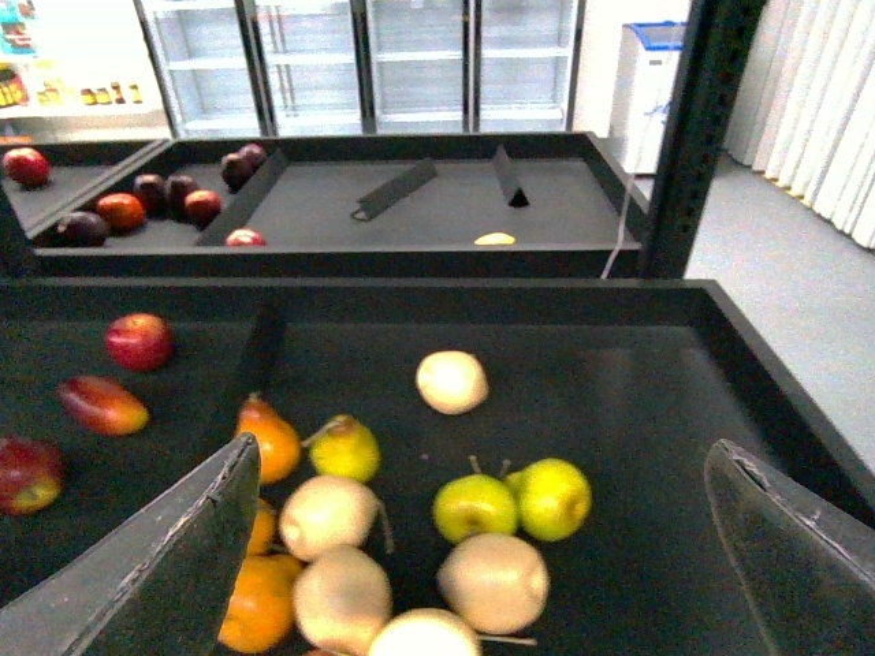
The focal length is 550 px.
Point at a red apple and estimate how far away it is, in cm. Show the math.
Pixel: (138, 338)
Endpoints: (139, 313), (139, 371)
Size in pixels = 371 - 313 = 58 px
Actual size: about 8.6 cm
Depth = focal length * actual size / size in pixels = 550 * 8.6 / 58 = 81.6 cm
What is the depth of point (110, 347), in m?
0.766
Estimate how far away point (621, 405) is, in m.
0.709
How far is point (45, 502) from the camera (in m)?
0.566
